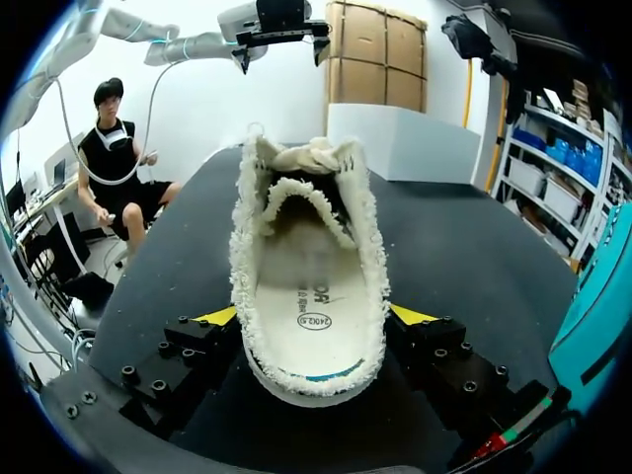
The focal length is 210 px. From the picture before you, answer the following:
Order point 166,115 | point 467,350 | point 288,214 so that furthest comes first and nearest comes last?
point 166,115, point 288,214, point 467,350

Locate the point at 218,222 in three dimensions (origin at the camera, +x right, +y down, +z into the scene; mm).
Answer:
(-115, -14, 223)

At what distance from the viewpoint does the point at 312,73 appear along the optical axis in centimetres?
113.6

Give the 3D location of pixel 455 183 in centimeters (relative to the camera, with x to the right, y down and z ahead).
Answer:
(33.7, -12.6, 41.8)

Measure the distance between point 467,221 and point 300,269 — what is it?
0.902 ft

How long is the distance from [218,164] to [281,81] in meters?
1.12

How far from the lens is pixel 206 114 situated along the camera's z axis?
114.5 cm

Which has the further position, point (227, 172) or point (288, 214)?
point (227, 172)

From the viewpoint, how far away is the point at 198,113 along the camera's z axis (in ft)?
3.68

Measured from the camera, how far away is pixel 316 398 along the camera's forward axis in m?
0.07

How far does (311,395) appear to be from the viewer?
6.4cm

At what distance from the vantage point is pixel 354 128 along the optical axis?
0.45m

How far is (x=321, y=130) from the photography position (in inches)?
53.86

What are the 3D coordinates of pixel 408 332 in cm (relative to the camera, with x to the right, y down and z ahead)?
(3.8, 4.1, 7.4)

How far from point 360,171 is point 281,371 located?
10.8cm

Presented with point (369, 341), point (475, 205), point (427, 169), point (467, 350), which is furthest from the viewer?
point (427, 169)

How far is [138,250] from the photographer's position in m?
0.17

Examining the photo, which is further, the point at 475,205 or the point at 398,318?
the point at 475,205

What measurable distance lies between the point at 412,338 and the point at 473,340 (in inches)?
3.63

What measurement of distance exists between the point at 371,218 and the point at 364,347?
64 millimetres

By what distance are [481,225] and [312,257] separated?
28.7 centimetres

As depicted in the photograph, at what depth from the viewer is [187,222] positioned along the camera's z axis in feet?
0.72

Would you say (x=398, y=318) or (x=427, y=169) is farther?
(x=427, y=169)
